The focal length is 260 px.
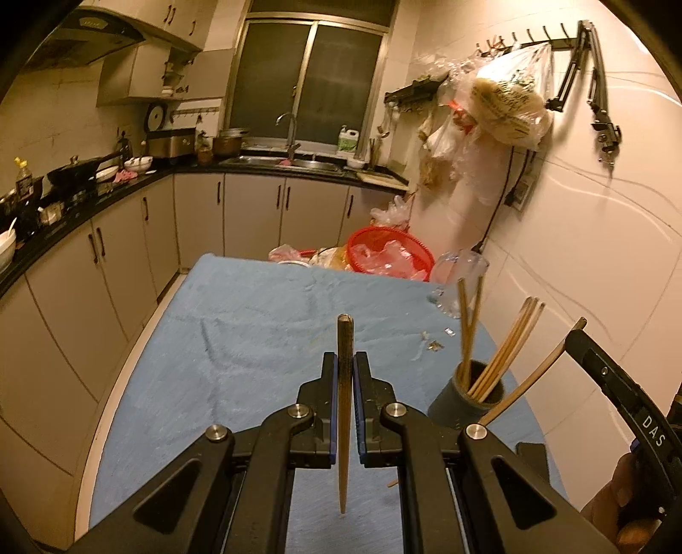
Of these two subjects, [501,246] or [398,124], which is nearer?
[501,246]

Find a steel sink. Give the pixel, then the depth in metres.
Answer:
[294,162], 1.445 metres

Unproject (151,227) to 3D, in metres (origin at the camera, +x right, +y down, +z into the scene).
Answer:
(-1.033, -0.357, 1.128)

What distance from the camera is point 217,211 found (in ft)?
4.69

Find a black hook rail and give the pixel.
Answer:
[529, 43]

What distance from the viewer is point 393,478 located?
26.6 centimetres

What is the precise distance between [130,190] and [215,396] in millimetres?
1148

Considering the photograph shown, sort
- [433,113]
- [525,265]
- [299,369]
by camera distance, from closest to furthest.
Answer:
[299,369], [525,265], [433,113]

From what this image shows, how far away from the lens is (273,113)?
1.62 m

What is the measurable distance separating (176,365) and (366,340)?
12.94 inches

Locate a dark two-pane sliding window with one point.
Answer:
[307,81]

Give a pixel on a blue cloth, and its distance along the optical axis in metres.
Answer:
(264, 333), 0.434 metres

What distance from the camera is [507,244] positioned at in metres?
0.64

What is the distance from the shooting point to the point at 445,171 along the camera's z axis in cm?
98.3

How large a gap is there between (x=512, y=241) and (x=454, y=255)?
25.0 centimetres

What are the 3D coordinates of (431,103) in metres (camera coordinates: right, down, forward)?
(0.485, -1.005, 1.060)

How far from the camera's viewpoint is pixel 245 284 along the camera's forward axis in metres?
0.53

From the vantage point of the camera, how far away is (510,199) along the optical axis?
602 mm

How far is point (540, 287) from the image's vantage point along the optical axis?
511 mm

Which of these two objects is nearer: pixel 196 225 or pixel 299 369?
pixel 299 369

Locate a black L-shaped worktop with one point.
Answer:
[106,200]

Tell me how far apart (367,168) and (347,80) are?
78.0cm
